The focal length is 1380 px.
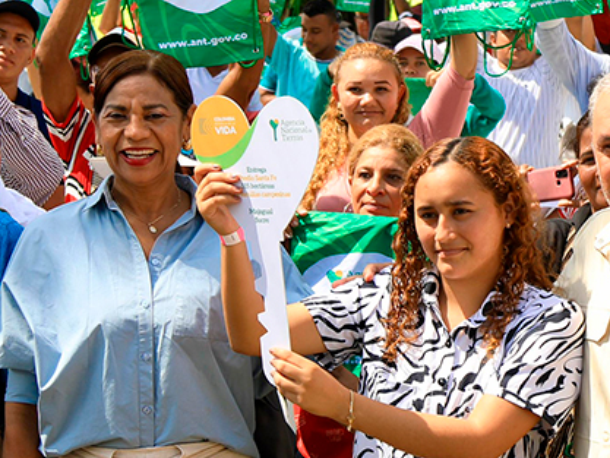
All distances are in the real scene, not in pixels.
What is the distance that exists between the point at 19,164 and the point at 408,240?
1.68 m

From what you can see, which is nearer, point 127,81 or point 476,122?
point 127,81

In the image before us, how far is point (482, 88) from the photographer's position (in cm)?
510

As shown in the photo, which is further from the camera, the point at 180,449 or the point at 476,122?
the point at 476,122

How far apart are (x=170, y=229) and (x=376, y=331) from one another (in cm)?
49

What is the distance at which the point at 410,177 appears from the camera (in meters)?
2.80

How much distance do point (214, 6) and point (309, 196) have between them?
2.98 ft

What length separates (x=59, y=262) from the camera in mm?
2878

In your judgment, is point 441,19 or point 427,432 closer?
point 427,432

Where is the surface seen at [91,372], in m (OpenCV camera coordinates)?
(-0.44, 0.29, 2.81)

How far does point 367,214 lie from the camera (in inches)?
141

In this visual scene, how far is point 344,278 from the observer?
3.26 meters

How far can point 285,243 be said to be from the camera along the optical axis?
3671 millimetres

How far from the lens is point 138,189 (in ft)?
9.53

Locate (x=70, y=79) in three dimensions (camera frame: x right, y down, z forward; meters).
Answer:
(-0.78, -0.50, 4.60)

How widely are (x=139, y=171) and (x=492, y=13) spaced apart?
2215 mm

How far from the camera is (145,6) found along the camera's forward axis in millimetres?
4563

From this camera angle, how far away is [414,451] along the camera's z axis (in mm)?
2544

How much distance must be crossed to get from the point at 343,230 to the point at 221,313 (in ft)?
2.70

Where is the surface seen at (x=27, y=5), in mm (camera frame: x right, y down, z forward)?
(-945, -760, 4683)

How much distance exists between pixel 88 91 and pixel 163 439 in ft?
7.54
